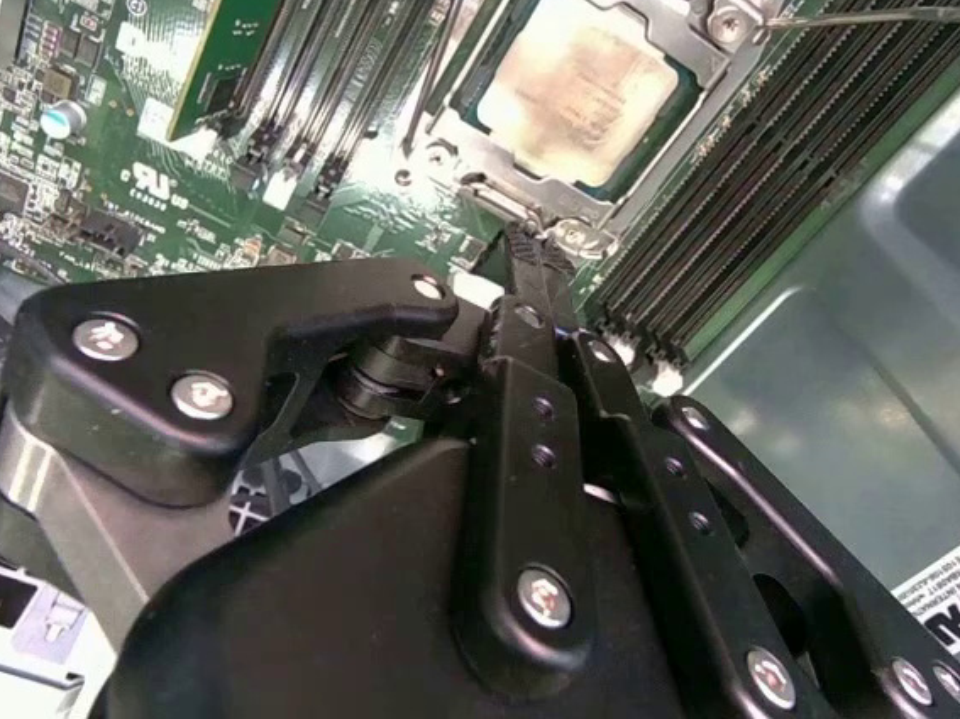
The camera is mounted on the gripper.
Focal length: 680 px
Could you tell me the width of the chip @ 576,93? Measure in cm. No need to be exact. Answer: 4 cm
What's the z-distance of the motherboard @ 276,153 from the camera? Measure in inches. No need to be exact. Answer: 7 in
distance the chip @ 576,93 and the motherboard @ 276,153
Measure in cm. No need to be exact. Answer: 8 cm
